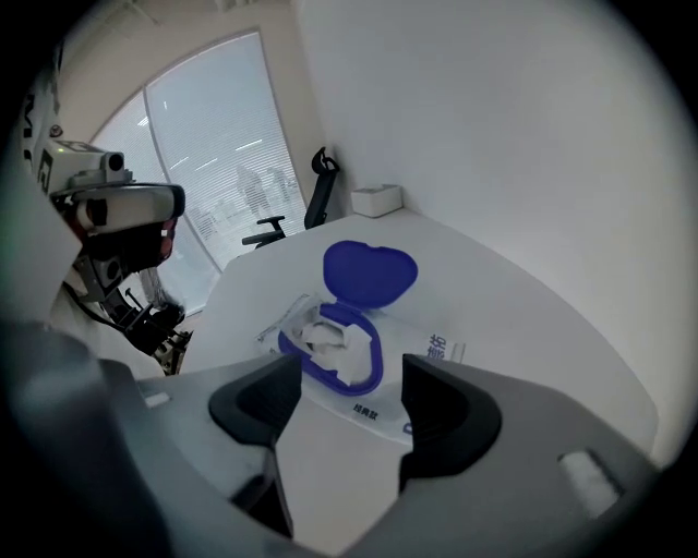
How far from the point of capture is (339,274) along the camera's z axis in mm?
182

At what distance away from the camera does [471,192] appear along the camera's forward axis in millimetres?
242

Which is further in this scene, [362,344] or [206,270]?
[206,270]

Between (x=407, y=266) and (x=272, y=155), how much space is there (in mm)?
1458

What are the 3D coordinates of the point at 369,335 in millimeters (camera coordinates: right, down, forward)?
(15, 52, 139)

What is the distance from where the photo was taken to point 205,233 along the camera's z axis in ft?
3.861

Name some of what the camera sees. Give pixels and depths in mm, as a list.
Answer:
- crumpled wipe [325,337]: 151 mm

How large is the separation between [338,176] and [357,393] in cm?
117.2

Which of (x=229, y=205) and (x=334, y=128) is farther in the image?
(x=229, y=205)

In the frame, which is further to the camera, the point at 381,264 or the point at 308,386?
the point at 381,264

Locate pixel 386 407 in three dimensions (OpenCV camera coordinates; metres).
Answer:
(0.026, 0.100, 0.103)

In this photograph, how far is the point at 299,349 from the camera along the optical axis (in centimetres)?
14.6

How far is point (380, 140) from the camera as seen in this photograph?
429 millimetres

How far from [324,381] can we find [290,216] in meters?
1.453

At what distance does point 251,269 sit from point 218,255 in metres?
1.393

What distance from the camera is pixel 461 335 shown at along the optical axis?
6.18 inches

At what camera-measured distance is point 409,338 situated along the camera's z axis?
139 millimetres

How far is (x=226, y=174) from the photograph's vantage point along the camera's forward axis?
101.2 centimetres
